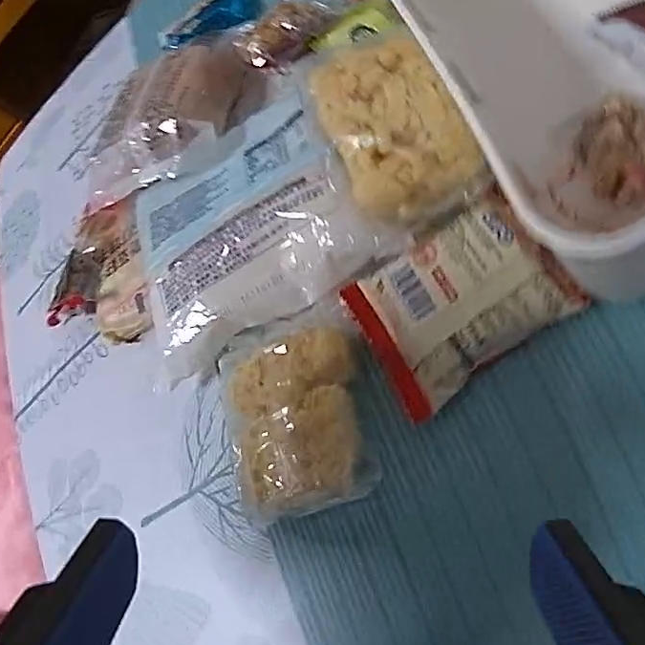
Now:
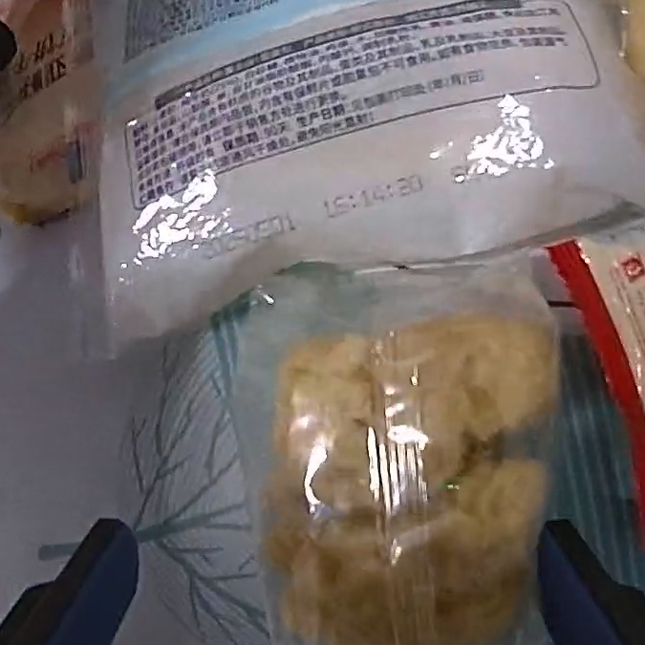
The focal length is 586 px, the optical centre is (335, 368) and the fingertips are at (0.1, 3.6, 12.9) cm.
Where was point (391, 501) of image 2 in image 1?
[277, 417]
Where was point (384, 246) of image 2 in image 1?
[274, 310]
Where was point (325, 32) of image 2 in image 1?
[228, 220]
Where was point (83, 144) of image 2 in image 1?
[143, 294]
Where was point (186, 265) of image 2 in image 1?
[191, 342]
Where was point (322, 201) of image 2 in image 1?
[240, 297]
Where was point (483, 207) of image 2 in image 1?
[308, 281]
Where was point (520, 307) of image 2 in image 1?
[323, 320]
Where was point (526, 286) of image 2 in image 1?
[328, 310]
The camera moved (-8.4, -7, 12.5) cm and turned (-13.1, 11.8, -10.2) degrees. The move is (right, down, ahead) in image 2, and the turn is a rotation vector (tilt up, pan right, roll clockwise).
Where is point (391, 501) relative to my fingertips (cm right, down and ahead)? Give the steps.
Same point in image 1: (277, 417)
Lens distortion: small
With the camera's turn undone = (277, 417) rotated by (13.1, -11.8, 10.2) degrees = (154, 259)
Disparity in y = 259 - 501 = -242 px
Pixels from centre = 259 - 368 = -109 px
Depth = (focal length * move down - pixels from centre * move ahead) / disparity = (586 * (-7) - (-109) * 12.5) / (-242) = (-4102 - (-1362.5)) / (-242) = -2739.5 / (-242) = 11.3 cm
Right of the camera = (x - centre x) * depth / focal length = (391 - 335) * 11.3 / 586 = 1.1 cm
Down from the camera = (y - centre y) * depth / focal length = (501 - 368) * 11.3 / 586 = 2.6 cm
Offset = (right, down, depth) - fingertips = (1.1, 2.6, 11.3) - (0.1, 3.6, 12.9) = (1.0, -1.0, -1.6) cm
If I closed now, would that point be between the fingertips? maybe
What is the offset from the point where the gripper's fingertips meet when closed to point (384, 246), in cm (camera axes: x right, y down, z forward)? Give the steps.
Same point in image 1: (274, 310)
Lens distortion: small
With the camera's turn undone = (274, 310) rotated by (13.1, -11.8, 10.2) degrees = (166, 141)
Disparity in x = 166 - 384 = -218 px
Pixels from centre = 166 - 335 = -169 px
Depth = (focal length * move right - pixels from centre * move ahead) / disparity = (586 * (-8.4) - (-169) * 12.5) / (-218) = (-4922.4 - (-2112.5)) / (-218) = -2809.9 / (-218) = 12.9 cm
Right of the camera = (x - centre x) * depth / focal length = (384 - 335) * 12.9 / 586 = 1.1 cm
Down from the camera = (y - centre y) * depth / focal length = (246 - 368) * 12.9 / 586 = -2.7 cm
Offset = (right, down, depth) - fingertips = (1.1, -2.7, 12.9) - (0.1, 3.6, 12.9) = (1.0, -6.3, 0.0) cm
If I closed now, would that point be between the fingertips? no
